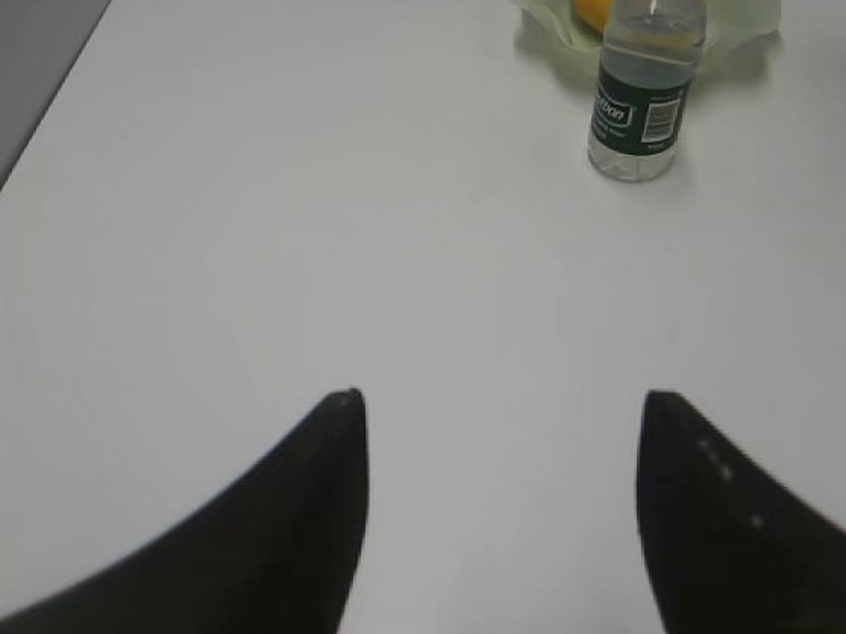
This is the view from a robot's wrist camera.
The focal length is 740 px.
What's the horizontal offset of the bottle seen at (648, 81) from the tool tip in this view? I need to move sideways to line up with the bottle seen at (648, 81), and the move is 9.0 cm to the right.
How far in front of the tool tip does the bottle seen at (648, 81) sit along the gripper's pointing direction, ignoring sideways offset? The axial distance from the jaws to the bottle seen at (648, 81) is 34.4 cm.
